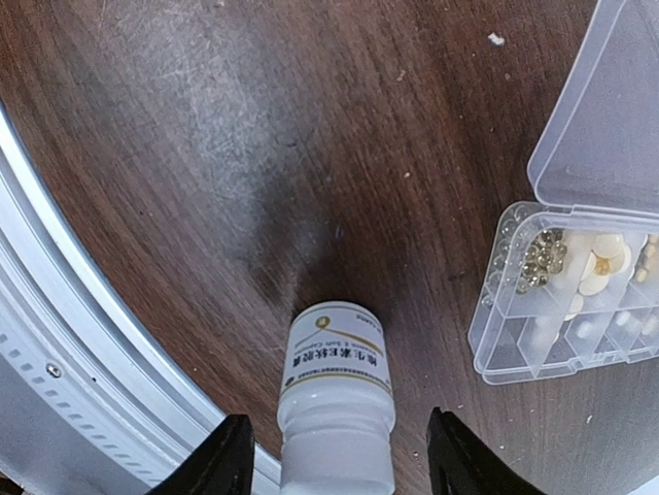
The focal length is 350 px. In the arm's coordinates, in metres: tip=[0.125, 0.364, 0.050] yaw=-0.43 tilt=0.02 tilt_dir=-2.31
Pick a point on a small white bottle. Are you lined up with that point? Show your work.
Small white bottle: pixel (337, 415)
Spot straight below the gripper: (339, 348)
Gap right in the picture ≈ 0.000 m
Gap up in the picture ≈ 0.019 m, ignoring height (the point only appears below the landing spot because of the viewpoint)
Picture right, in the arm's axes = (cos(yaw), sin(yaw)) = (cos(-0.43), sin(-0.43)) = (0.909, -0.417)
Picture up, in the arm's axes = (-sin(yaw), cos(yaw)) = (0.417, 0.909)
Move = gap right · picture right + gap up · picture up = 0.000 · (0.909, -0.417) + 0.019 · (0.417, 0.909) = (0.008, 0.017) m
Target = tip + move = (0.125, 0.364) + (0.008, 0.017) = (0.133, 0.381) m
Distance to move = √(0.008² + 0.017²) = 0.019 m
Lined up (within 0.02 m)? 0.019 < 0.02, so yes
